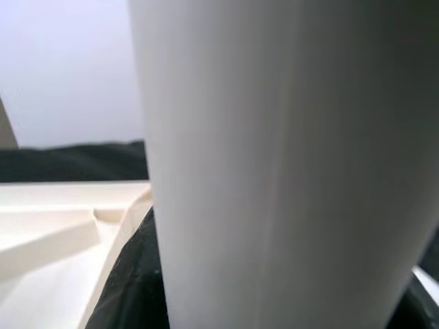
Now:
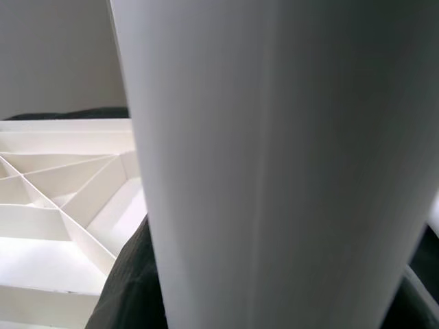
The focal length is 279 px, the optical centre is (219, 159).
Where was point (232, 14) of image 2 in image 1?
out of view
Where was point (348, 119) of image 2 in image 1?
out of view
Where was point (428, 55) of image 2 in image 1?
out of view
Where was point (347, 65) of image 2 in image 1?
out of view
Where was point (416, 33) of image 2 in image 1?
out of view
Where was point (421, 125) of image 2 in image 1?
out of view
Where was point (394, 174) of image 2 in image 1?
out of view
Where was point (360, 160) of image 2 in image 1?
out of view
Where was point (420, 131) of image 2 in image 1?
out of view
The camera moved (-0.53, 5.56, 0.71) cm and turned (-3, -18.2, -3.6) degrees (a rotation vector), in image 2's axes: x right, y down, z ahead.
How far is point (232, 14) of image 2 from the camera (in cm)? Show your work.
Match in image 1: out of view, so can't triangulate
Depth ≈ 4.2 cm
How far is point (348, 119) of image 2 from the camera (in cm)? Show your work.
Match in image 1: out of view, so can't triangulate
Depth ≈ 4.5 cm
